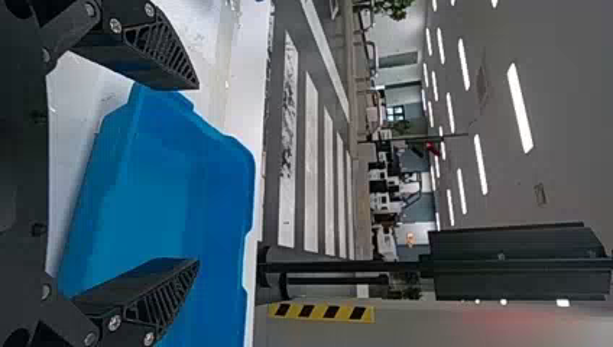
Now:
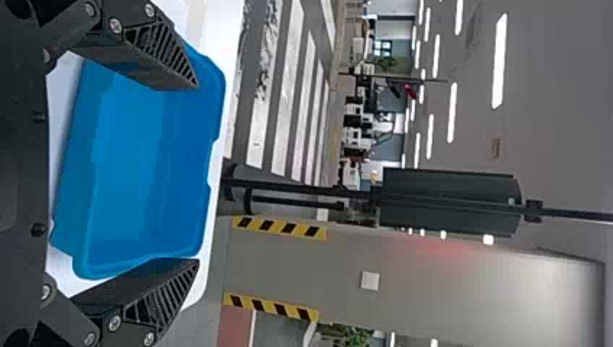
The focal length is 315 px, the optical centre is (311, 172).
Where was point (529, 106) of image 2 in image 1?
[567, 145]
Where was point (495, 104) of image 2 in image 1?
[526, 148]
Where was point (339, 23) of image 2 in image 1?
[351, 97]
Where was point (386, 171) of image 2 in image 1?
[431, 235]
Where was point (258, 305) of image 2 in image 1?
out of view
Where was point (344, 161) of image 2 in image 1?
[377, 228]
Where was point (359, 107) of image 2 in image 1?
[383, 172]
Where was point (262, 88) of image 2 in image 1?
[286, 166]
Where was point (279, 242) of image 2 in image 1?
[323, 329]
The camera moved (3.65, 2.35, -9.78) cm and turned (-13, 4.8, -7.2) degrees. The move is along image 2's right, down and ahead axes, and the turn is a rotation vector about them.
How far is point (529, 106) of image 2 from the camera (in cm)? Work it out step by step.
In image 1: (567, 145)
Lens distortion: small
Without the rotation = (567, 145) rotated by (13, -4.8, 7.2) degrees = (539, 105)
Shift in x = 539 - 529 = 10 px
Pixels from centre = 539 - 311 = 228 px
Depth = (focal length * move right - pixels from centre * move ahead) / shift = (315 * 3.65 - 228 * (-9.78)) / 10 = (1149.75 - (-2229.84)) / 10 = 3379.59 / 10 = 338.0 cm
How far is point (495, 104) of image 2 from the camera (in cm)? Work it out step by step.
In image 1: (526, 148)
Lens distortion: small
Without the rotation = (526, 148) rotated by (13, -4.8, 7.2) degrees = (501, 103)
Shift in x = 501 - 495 = 6 px, too small to triangulate
Depth by eye ~ 433.3 cm
